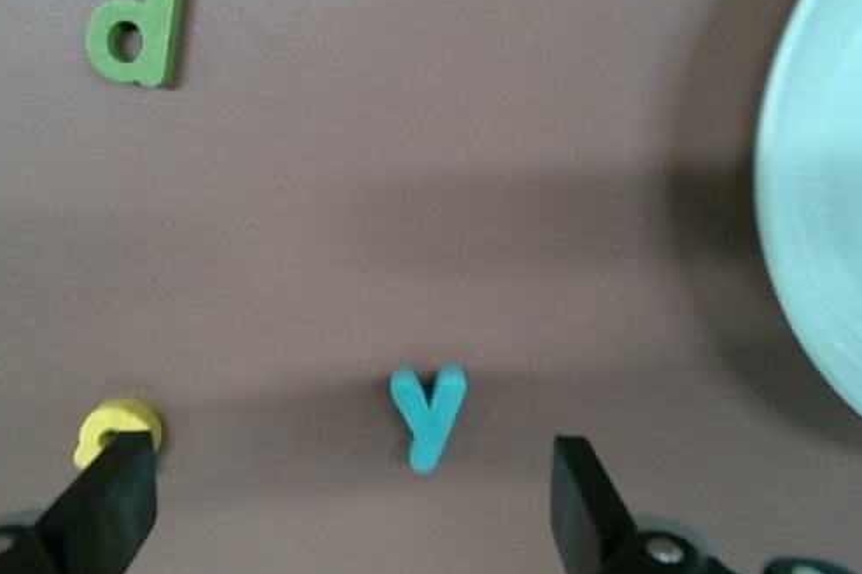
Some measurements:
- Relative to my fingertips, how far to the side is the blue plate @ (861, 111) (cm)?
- Just about 14.4 centimeters right.
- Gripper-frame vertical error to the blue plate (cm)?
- 8.3 centimeters up relative to the gripper axis.
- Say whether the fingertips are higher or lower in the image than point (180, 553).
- The fingertips are higher in the image.
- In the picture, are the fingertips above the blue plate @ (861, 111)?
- No.
